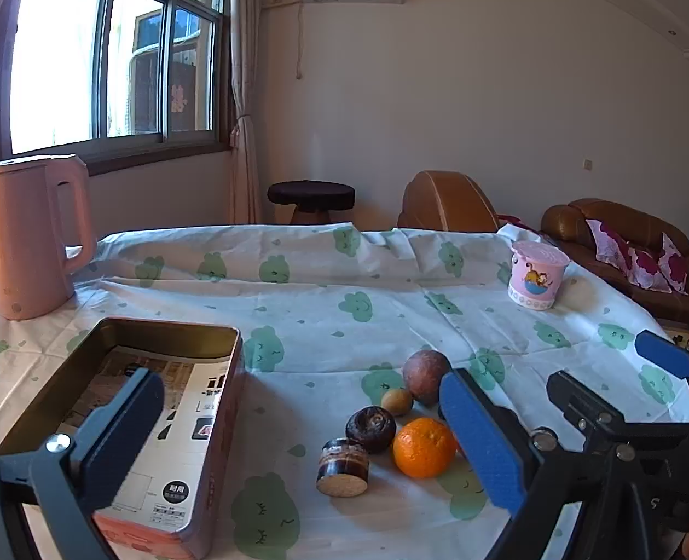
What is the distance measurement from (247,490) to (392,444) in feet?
0.369

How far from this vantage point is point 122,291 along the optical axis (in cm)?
38.4

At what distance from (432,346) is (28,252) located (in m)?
0.518

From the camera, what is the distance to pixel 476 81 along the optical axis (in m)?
2.081

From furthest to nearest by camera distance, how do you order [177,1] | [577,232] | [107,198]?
[577,232] → [177,1] → [107,198]

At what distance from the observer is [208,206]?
2.033 metres

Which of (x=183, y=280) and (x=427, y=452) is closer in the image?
(x=427, y=452)

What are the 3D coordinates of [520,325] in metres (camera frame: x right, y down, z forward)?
(0.245, 0.062, 0.416)

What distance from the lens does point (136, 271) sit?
417 millimetres

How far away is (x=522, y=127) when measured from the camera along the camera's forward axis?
2164 millimetres

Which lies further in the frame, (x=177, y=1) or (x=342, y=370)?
(x=177, y=1)

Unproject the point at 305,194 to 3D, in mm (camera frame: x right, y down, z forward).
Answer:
(-242, -538, 2052)

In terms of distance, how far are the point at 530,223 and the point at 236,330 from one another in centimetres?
276.9

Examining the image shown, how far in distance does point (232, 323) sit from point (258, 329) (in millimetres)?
32

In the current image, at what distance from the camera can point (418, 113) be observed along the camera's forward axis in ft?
7.384

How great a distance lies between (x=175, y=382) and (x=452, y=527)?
10.02 inches

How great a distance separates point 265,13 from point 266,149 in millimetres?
1201

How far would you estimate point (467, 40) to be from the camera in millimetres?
1951

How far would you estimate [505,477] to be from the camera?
0.222 feet

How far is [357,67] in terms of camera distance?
2.158m

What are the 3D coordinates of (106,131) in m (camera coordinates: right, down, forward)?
(-1.039, -0.676, 1.107)

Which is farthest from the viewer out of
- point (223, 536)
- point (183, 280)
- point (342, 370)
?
point (183, 280)

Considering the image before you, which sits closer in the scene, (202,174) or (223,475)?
(223,475)
